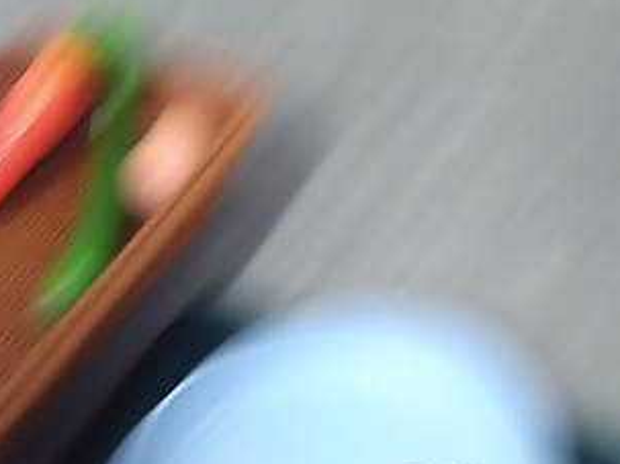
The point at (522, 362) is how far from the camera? ~479 millimeters
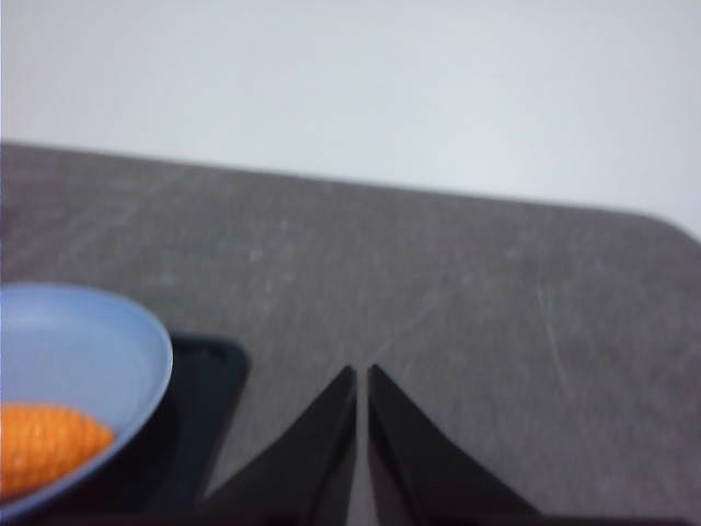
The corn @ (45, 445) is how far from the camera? ~215 millimeters
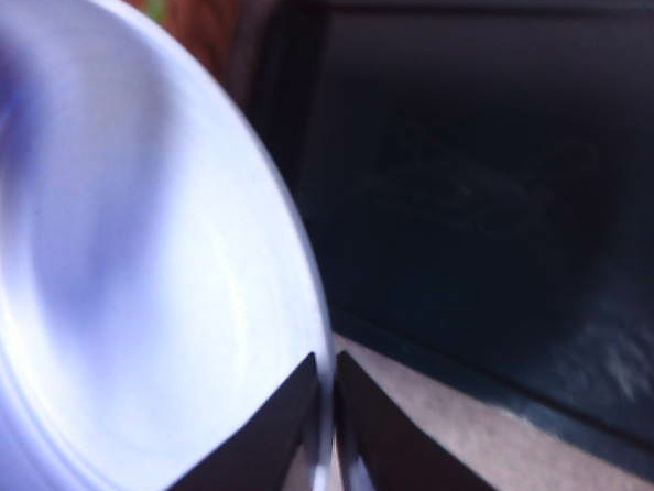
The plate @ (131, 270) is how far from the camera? ~165 millimeters
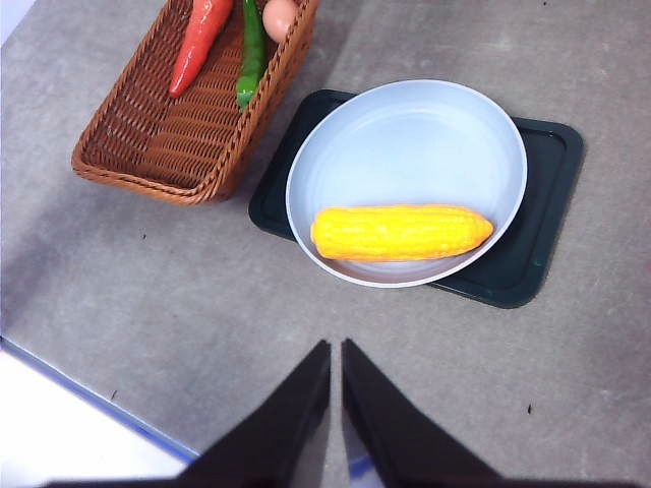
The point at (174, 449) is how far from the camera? ~376 millimeters
